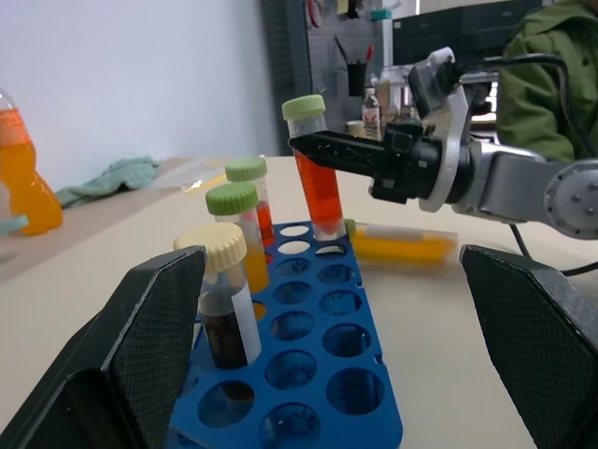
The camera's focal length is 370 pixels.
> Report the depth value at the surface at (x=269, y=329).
~22.0 centimeters
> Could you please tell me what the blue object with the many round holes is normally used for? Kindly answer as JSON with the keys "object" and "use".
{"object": "blue rack", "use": "holding tubes upright"}
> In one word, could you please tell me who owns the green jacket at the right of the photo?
Unknown
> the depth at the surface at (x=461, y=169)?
~27.0 centimeters
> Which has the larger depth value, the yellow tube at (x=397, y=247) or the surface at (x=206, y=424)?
the yellow tube at (x=397, y=247)
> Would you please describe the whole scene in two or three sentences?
A robot arm with a black gripper is holding a capped tube of red-orange liquid at a blue rack on a pale table, while other capped tubes stand in the rack and one lies on the table beside it. A bottle of orange liquid and a greenish cloth are on the left, and a person in a green jacket is partly visible on the right. Dark gripper fingers frame the view from both sides.
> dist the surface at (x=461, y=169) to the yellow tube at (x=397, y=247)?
~10.7 centimeters
